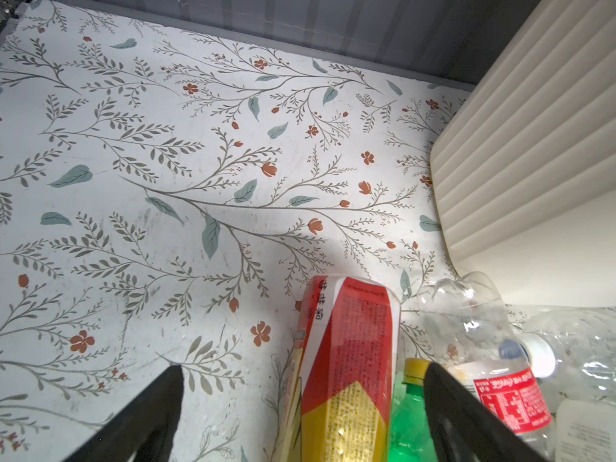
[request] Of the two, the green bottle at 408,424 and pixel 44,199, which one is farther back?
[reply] pixel 44,199
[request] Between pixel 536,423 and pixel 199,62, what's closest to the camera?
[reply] pixel 536,423
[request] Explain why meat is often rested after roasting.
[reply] Resting lets the juices settle back through the meat, so less is lost when it is carved.
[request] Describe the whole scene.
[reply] A surface covered in a floral pattern of leafy sprigs and small reddish flowers fills most of the view. A shiny red and yellow package stands near the bottom, with clear and green plastic bottles to its right. A cream ribbed object rises at the upper right, and the dark tips of a gripper show at the bottom edge.
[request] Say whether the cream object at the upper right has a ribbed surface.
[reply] Yes, it is ribbed.
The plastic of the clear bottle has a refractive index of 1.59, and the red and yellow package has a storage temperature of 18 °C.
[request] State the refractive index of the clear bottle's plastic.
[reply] The refractive index of the clear bottle's plastic is 1.59.
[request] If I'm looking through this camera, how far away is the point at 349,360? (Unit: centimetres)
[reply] 15.6 cm
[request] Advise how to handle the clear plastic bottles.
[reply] Grip gently to avoid crushing them.
